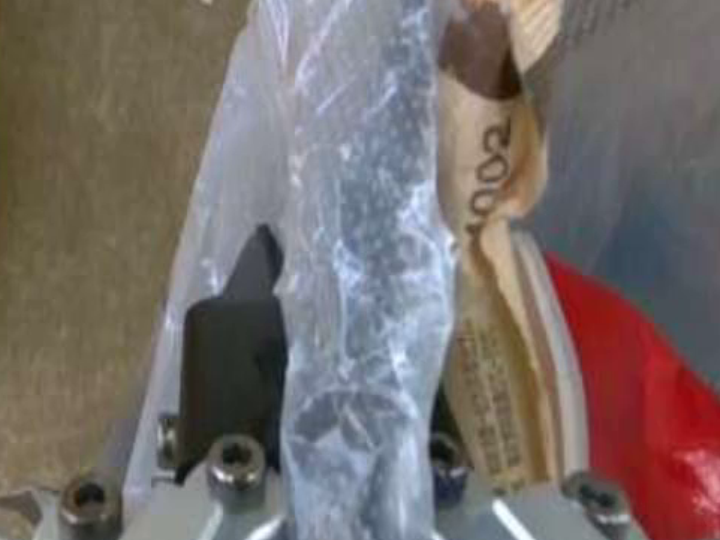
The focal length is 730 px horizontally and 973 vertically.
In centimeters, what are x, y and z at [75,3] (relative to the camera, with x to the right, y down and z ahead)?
(-21.7, -15.4, 53.5)

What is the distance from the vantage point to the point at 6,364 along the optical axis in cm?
39.7

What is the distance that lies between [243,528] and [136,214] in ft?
1.338

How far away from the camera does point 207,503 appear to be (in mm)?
94

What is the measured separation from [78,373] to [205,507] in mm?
355

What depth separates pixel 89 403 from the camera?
41.0cm

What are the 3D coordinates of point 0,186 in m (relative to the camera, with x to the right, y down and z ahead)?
(-0.232, -0.042, 0.444)

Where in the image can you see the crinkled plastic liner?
(358, 241)

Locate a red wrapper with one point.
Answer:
(644, 409)

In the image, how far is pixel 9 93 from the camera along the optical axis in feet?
1.564

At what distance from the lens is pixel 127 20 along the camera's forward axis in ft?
1.803

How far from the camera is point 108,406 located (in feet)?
1.359

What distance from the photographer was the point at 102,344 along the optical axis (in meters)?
0.429

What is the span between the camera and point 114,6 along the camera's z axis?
1.804 ft
